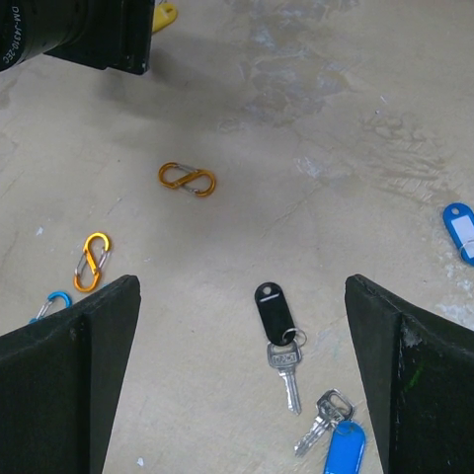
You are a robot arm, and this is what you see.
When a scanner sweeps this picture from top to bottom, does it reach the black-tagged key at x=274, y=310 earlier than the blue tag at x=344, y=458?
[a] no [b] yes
b
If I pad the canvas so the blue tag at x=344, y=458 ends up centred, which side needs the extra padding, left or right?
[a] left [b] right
b
